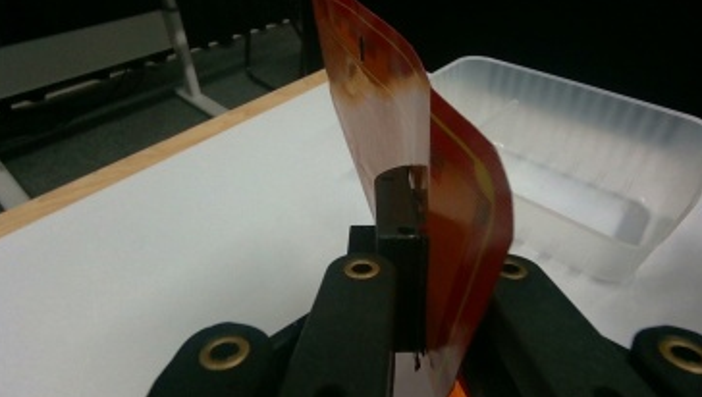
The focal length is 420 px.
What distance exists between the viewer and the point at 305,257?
0.352 meters

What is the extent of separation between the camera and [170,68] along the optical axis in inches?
86.14

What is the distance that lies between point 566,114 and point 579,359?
404mm

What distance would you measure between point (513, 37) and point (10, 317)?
1209 mm

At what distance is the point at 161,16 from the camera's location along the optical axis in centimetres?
164.3

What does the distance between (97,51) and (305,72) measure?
760 mm

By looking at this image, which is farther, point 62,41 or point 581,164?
point 62,41

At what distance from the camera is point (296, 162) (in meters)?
0.453

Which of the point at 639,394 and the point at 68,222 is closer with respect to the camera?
the point at 639,394

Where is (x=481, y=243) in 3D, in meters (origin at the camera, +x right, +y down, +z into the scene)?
(0.019, 0.007, 0.060)

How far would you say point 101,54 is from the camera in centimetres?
157.6

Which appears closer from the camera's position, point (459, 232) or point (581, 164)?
point (459, 232)

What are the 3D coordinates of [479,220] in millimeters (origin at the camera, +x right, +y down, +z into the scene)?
(19, 3, 61)

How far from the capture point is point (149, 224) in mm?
387

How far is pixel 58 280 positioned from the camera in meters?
0.342

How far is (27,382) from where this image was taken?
27.9 cm

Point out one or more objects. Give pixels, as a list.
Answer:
- packet (427, 168)

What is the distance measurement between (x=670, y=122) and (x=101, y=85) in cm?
231.8
